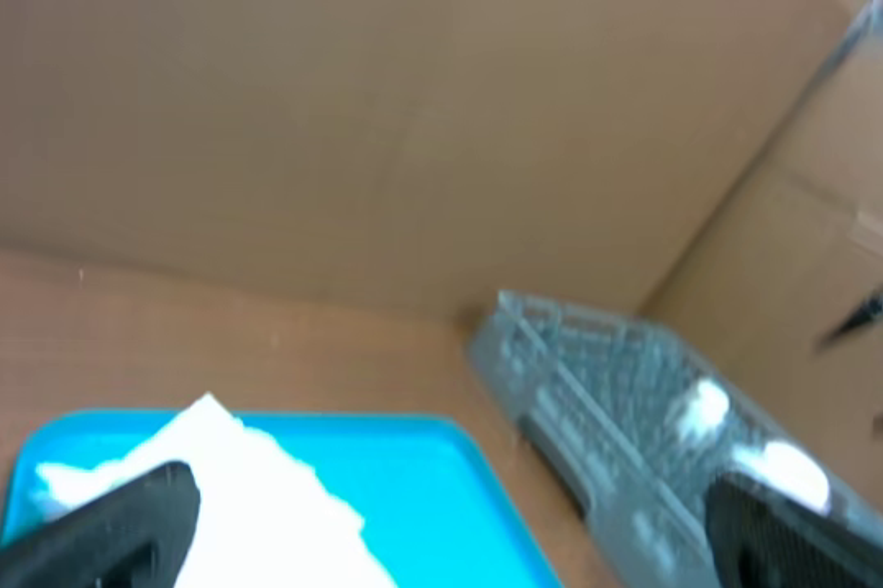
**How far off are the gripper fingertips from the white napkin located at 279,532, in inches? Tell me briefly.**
Right now, the white napkin located at 279,532 is 13.8 inches from the gripper tips.

